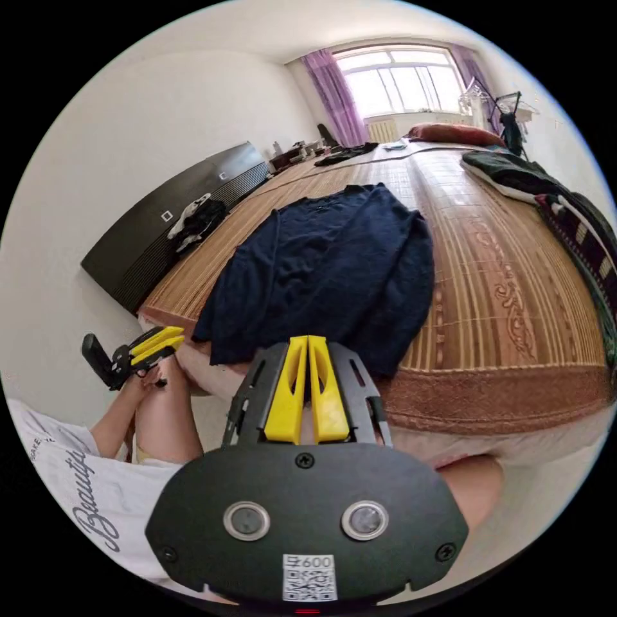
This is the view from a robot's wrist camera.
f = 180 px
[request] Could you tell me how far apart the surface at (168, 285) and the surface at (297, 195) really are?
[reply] About 109.0 cm
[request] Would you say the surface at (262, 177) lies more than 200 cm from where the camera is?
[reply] Yes
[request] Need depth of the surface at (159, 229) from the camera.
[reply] About 140.6 cm
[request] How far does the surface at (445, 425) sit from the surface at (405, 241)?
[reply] About 41.5 cm
